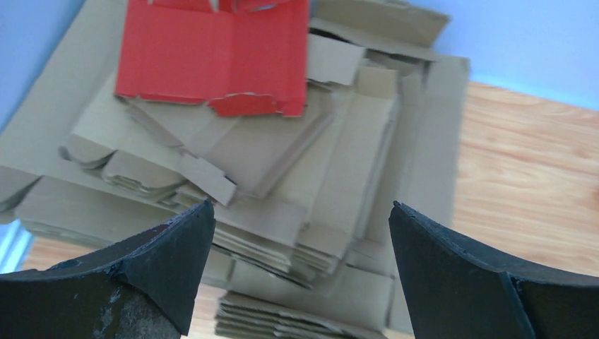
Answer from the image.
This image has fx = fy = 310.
Operator: Would you say the paper box located at (212, 53) lies more than 20cm from where the camera is?
Robot: Yes
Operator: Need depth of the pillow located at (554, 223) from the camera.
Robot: No pillow in this image
